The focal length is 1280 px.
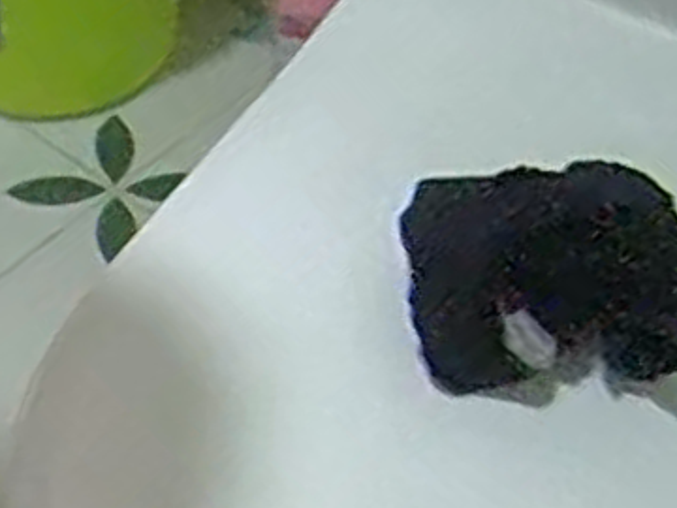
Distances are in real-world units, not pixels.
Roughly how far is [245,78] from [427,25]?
41.9 centimetres

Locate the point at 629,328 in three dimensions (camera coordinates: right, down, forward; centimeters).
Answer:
(10.3, 2.7, 47.0)

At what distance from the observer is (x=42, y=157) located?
3.795 feet

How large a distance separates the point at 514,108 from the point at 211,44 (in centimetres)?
49.4

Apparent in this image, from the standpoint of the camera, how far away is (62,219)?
1127 mm

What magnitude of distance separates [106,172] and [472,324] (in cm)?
73.2

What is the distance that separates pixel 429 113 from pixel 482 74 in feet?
0.20

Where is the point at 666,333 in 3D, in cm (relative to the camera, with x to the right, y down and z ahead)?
(11.5, 2.8, 46.8)

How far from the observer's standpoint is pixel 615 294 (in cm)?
46.7

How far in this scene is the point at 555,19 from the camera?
74.2 cm

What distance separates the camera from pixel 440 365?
0.50 meters

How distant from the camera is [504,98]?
2.655 feet

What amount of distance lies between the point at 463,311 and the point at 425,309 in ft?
0.05

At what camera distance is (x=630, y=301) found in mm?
467

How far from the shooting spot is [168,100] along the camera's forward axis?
1.27m

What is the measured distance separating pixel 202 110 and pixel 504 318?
2.675 feet

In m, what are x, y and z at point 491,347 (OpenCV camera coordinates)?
(0.056, 0.035, 0.484)

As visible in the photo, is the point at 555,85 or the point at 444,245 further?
the point at 555,85

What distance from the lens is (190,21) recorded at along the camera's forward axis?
124.4 cm

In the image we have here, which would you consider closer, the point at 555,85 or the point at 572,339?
the point at 572,339
